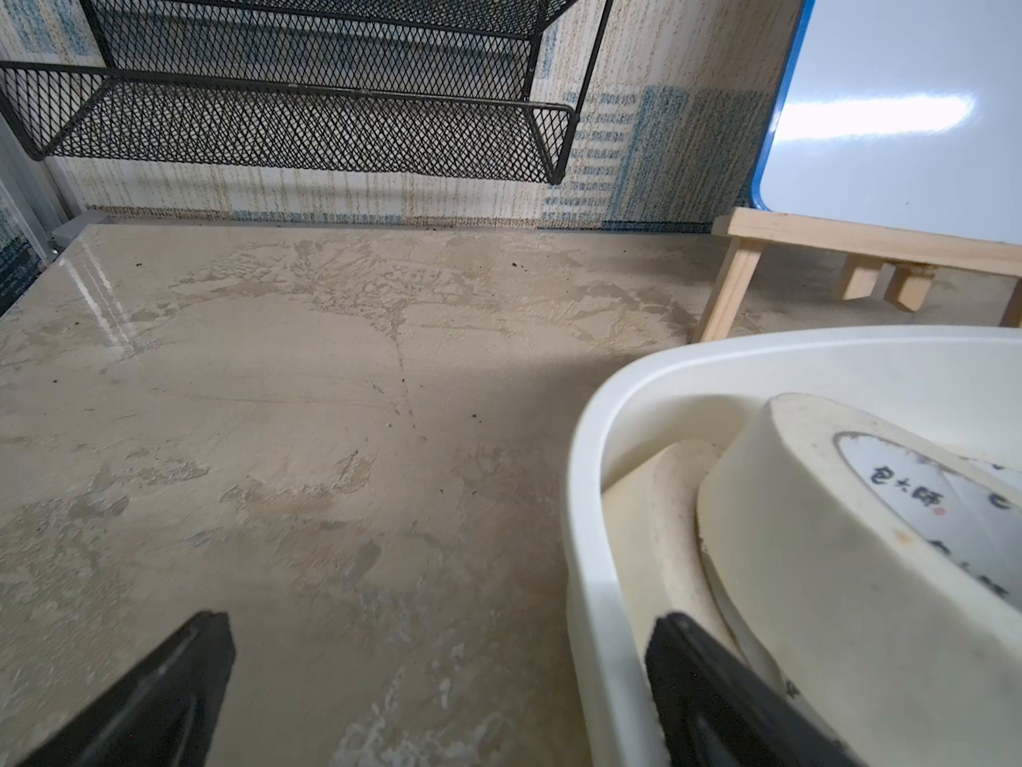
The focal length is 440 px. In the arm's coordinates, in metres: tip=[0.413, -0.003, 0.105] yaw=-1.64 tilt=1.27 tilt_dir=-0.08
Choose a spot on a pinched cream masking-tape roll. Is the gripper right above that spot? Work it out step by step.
Pinched cream masking-tape roll: pixel (909, 582)
Where the gripper would land: (434, 725)
Gap right in the image ≈ 0.089 m
Gap up in the image ≈ 0.003 m
Image right, in the arm's axes = (cos(yaw), sin(yaw)) = (cos(-1.64), sin(-1.64)) = (-0.069, -0.998)
Image up, in the arm's axes = (-sin(yaw), cos(yaw)) = (0.998, -0.069)
Move = gap right × image right + gap up × image up = 0.089 × (-0.069, -0.998) + 0.003 × (0.998, -0.069) = (-0.003, -0.089) m
Goal = tip + move = (0.413, -0.003) + (-0.003, -0.089) = (0.410, -0.092) m
Distance to move = √((-0.003)² + (-0.089)²) = 0.089 m
Lined up (within 0.02 m)? 0.089 ≥ 0.02, so no
